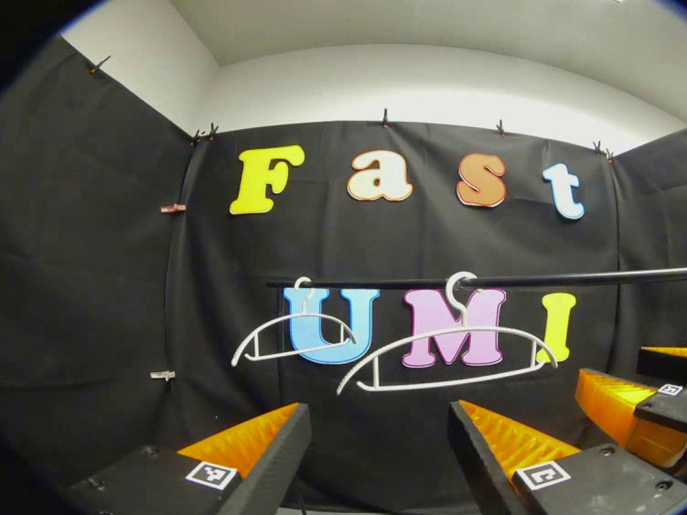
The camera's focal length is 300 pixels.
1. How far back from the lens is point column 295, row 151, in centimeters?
about 105.7 centimeters
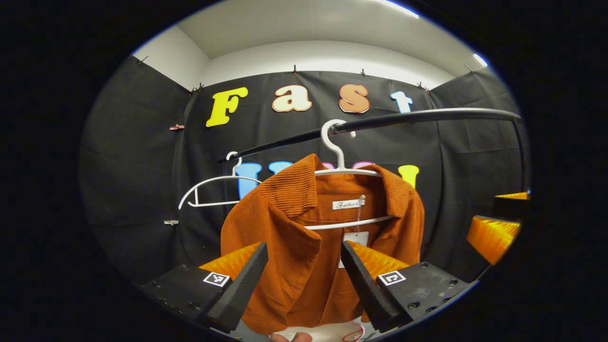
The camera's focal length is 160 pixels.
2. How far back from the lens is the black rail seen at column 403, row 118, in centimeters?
about 15.5 centimeters
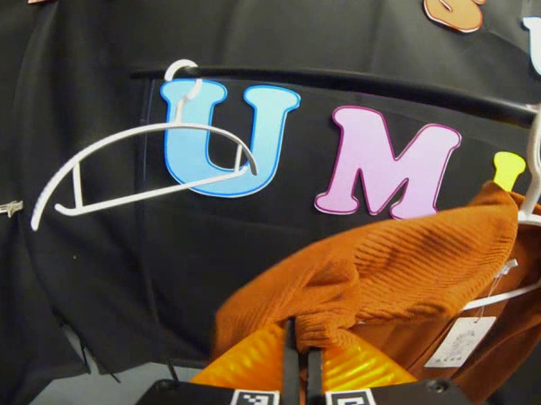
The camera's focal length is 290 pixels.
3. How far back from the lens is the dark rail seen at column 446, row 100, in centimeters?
about 15.7 centimeters
